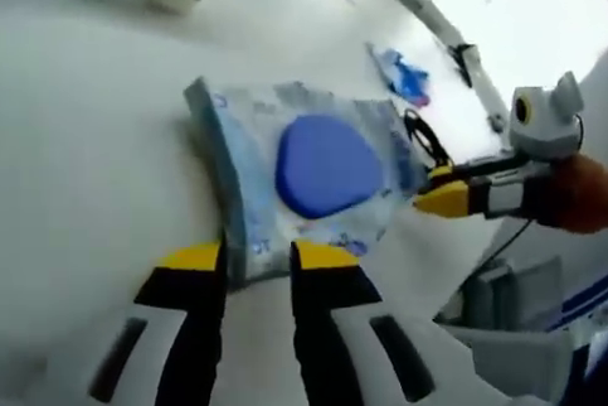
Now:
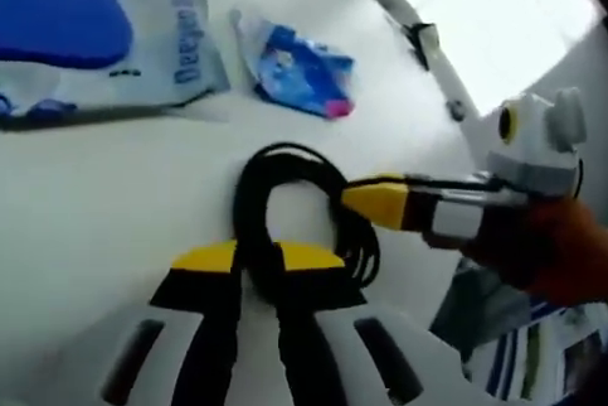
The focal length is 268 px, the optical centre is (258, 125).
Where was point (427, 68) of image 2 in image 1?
[470, 85]
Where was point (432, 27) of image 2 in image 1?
[473, 47]
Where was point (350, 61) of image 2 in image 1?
[426, 74]
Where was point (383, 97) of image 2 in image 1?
[441, 101]
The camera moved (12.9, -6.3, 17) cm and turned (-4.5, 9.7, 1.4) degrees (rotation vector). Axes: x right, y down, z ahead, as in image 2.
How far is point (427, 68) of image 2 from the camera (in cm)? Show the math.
In image 1: (470, 85)
Lens distortion: too large to triangulate
Depth by eye ≈ 131.2 cm
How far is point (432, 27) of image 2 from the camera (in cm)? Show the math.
In image 1: (473, 47)
Lens distortion: too large to triangulate
Depth by eye ≈ 133.1 cm
